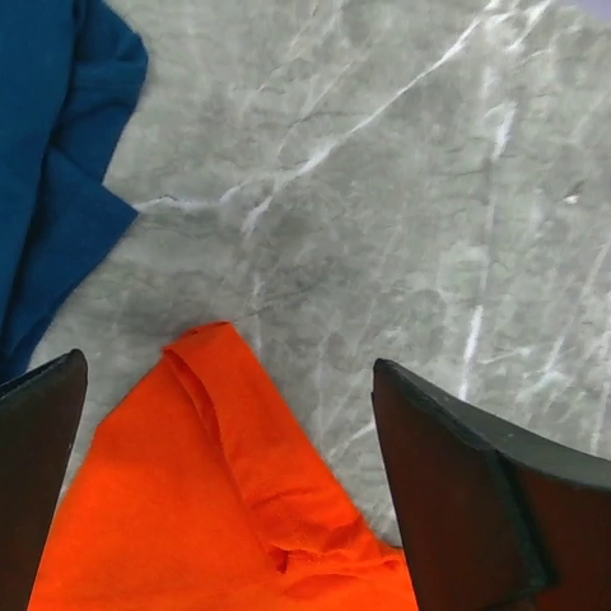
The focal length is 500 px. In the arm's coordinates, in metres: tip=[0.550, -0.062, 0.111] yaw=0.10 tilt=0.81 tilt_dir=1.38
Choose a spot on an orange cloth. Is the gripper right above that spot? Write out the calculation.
Orange cloth: at (203, 505)
Where the gripper would land: (181, 325)
Error right in the image ≈ 0.011 m
Error up in the image ≈ -0.093 m
Image right, in the arm's axes = (cos(yaw), sin(yaw)) = (cos(0.10), sin(0.10)) = (0.995, 0.100)
Image up, in the arm's axes = (-sin(yaw), cos(yaw)) = (-0.100, 0.995)
Move = error right × image right + error up × image up = 0.011 × (0.995, 0.100) + (-0.093) × (-0.100, 0.995) = (0.020, -0.091) m
New position = tip + move = (0.550, -0.062) + (0.020, -0.091) = (0.570, -0.153) m
Distance to move = √(0.020² + (-0.091)²) = 0.093 m
Lined up (within 0.02 m)? 0.093 ≥ 0.02, so no
